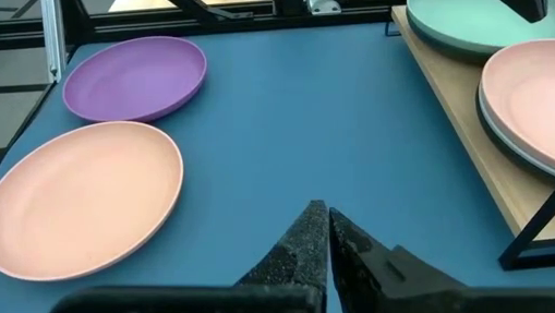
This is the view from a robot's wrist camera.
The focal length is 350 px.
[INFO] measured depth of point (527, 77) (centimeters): 35
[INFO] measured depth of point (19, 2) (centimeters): 284
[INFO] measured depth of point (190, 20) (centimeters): 59
